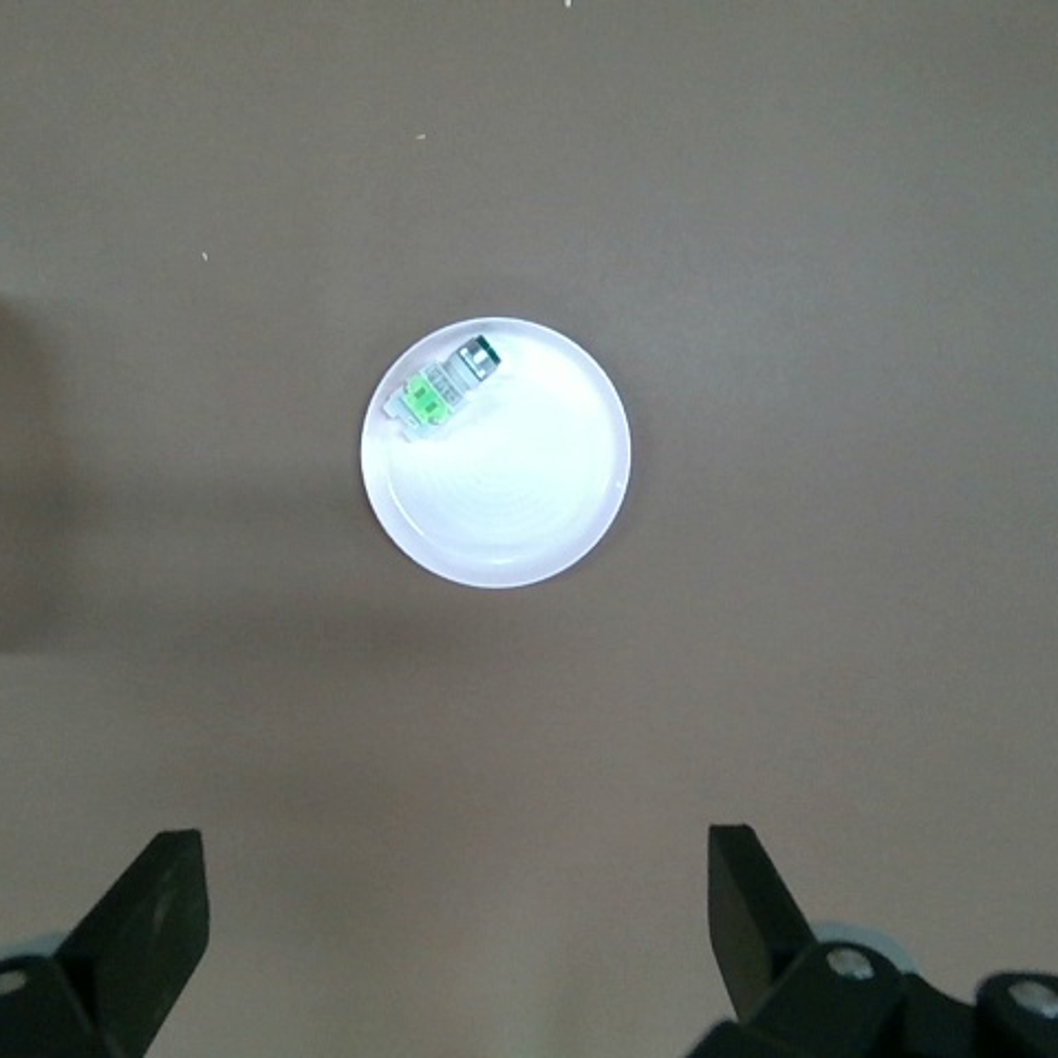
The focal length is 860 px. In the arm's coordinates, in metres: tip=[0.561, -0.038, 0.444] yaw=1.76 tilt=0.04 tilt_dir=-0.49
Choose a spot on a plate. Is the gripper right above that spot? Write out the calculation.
Plate: pixel (497, 501)
Going straight down, the gripper lands at: (506, 526)
Error right in the image: about -0.006 m
Error up in the image: about 0.018 m
Image right, in the arm's axes = (cos(yaw), sin(yaw)) = (cos(1.76), sin(1.76)) = (-0.188, 0.982)
Image up, in the arm's axes = (-sin(yaw), cos(yaw)) = (-0.982, -0.188)
Move = error right * image right + error up * image up = -0.006 * (-0.188, 0.982) + 0.018 * (-0.982, -0.188) = (-0.017, -0.009) m
Goal = tip + move = (0.561, -0.038) + (-0.017, -0.009) = (0.544, -0.047) m
Length of the move = sqrt((-0.017)^2 + (-0.009)^2) = 0.019 m
Lined up (within 0.02 m)? 0.019 < 0.02, so yes
